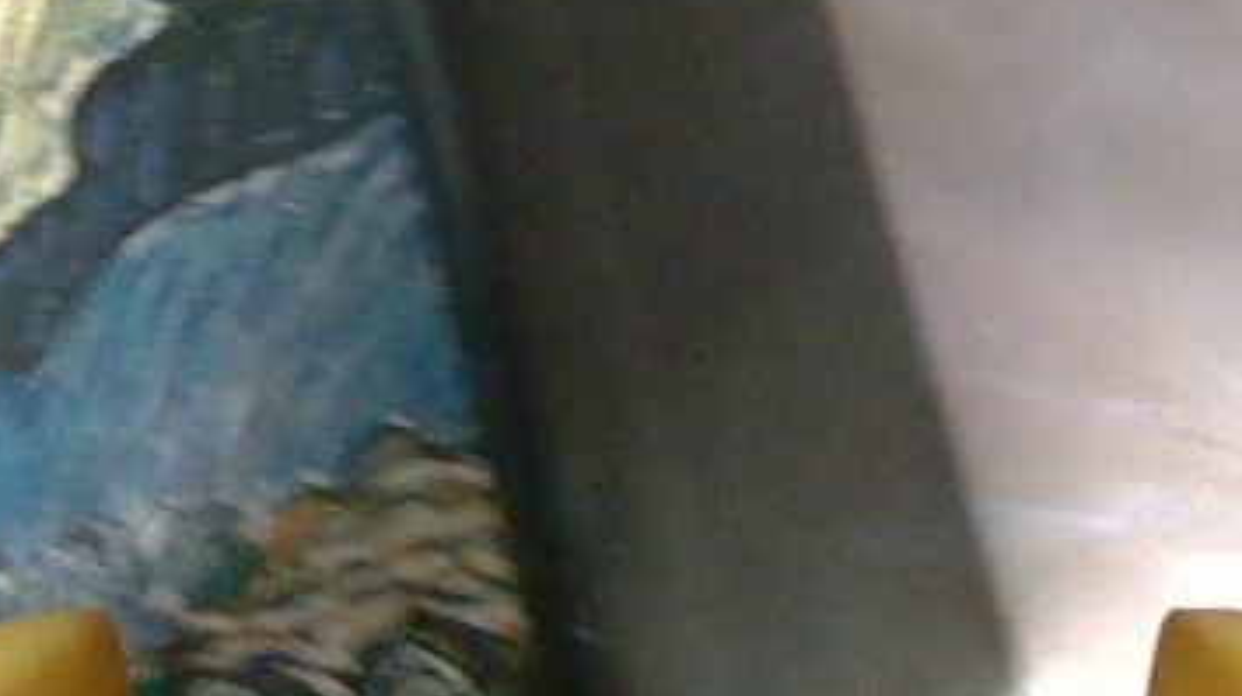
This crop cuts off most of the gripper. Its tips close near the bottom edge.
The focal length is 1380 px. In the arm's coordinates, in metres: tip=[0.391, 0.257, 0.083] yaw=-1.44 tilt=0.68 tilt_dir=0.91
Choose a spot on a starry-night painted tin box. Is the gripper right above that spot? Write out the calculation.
Starry-night painted tin box: pixel (183, 127)
Spot straight below the gripper: (639, 681)
Error right in the picture ≈ -0.025 m
Error up in the picture ≈ 0.038 m
Picture right, in the arm's axes = (cos(yaw), sin(yaw)) = (cos(-1.44), sin(-1.44)) = (0.130, -0.991)
Picture up, in the arm's axes = (-sin(yaw), cos(yaw)) = (0.991, 0.130)
Move = error right * picture right + error up * picture up = -0.025 * (0.130, -0.991) + 0.038 * (0.991, 0.130) = (0.034, 0.030) m
New position = tip + move = (0.391, 0.257) + (0.034, 0.030) = (0.425, 0.287) m
Length of the move = sqrt(0.034^2 + 0.030^2) = 0.045 m
Lined up (within 0.02 m)? 0.045 >= 0.02, so no
